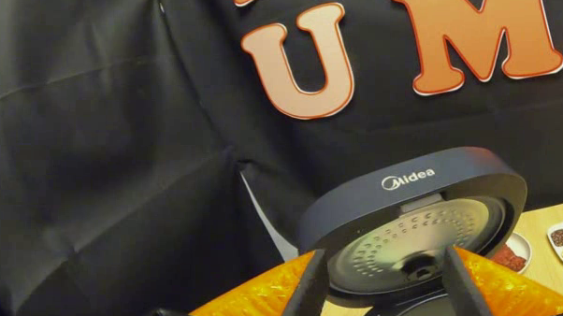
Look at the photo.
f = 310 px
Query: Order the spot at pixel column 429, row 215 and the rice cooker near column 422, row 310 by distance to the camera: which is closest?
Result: The spot at pixel column 429, row 215.
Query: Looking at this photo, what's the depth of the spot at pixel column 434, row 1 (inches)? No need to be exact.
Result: 20in.
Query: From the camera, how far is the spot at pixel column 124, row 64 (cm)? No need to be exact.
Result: 80cm.
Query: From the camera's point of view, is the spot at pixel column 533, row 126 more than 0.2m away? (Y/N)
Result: Y.
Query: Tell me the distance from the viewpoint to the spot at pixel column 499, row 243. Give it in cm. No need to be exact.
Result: 26cm.
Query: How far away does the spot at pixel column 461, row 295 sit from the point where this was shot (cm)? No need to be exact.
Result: 10cm.
